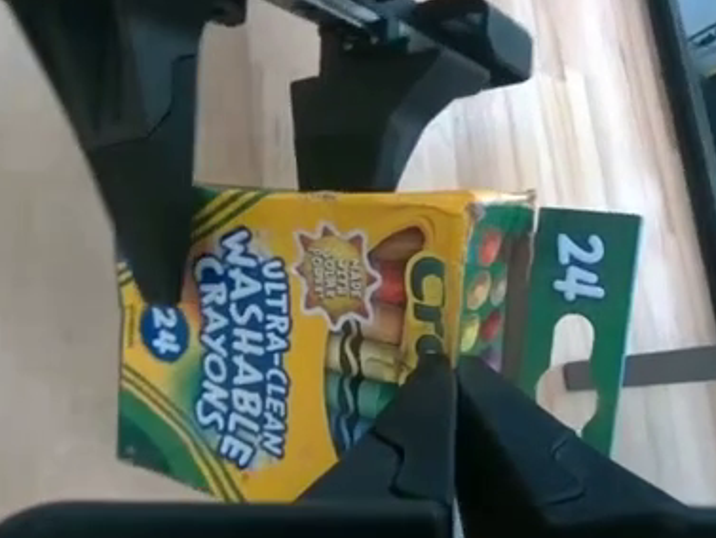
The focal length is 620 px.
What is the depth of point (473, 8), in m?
0.181
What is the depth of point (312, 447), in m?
0.122
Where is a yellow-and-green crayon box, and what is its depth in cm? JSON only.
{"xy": [344, 282], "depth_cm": 11.7}
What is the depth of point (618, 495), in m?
0.060
